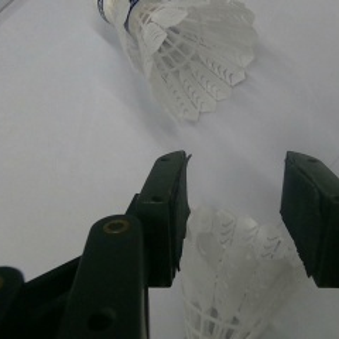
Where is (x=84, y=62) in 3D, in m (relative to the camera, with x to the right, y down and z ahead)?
(-0.054, -0.069, 0.207)

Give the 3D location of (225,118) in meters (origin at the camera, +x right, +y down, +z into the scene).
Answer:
(0.032, -0.029, 0.170)

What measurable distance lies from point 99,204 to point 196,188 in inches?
2.18

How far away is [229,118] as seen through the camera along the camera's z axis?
0.17 m

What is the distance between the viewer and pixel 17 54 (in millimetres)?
223

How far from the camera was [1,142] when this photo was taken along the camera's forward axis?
0.678 feet

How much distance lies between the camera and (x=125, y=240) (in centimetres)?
7.0

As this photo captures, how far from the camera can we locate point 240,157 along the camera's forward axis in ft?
0.53

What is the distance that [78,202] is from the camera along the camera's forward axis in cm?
18.0

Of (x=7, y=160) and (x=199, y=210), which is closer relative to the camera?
(x=199, y=210)

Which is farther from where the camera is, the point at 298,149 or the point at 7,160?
the point at 7,160

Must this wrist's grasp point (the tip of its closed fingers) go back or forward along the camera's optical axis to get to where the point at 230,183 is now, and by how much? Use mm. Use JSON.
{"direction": "forward", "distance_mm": 50}

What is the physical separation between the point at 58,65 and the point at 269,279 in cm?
18.3

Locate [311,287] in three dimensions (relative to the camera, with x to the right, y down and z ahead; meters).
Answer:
(0.066, 0.055, 0.135)

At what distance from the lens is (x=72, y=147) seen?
19.2 centimetres

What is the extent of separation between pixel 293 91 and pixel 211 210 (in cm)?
8.0

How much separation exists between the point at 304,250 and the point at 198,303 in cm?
8.1

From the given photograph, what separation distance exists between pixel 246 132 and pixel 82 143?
0.10 metres

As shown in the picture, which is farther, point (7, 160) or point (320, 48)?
point (7, 160)

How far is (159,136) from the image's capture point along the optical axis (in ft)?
0.59

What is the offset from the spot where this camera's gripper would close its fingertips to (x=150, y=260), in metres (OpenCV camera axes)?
(-0.029, 0.015, -0.030)

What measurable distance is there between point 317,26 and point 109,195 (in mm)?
155

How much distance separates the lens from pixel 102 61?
0.667 feet

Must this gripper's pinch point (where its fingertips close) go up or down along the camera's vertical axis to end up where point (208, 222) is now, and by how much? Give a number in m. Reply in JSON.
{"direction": "down", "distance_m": 0.019}

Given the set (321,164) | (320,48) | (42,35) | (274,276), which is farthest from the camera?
(42,35)

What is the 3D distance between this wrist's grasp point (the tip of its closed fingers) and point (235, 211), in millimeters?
49

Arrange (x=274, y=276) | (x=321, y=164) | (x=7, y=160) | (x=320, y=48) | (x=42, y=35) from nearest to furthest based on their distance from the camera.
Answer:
(x=321, y=164) → (x=274, y=276) → (x=320, y=48) → (x=7, y=160) → (x=42, y=35)
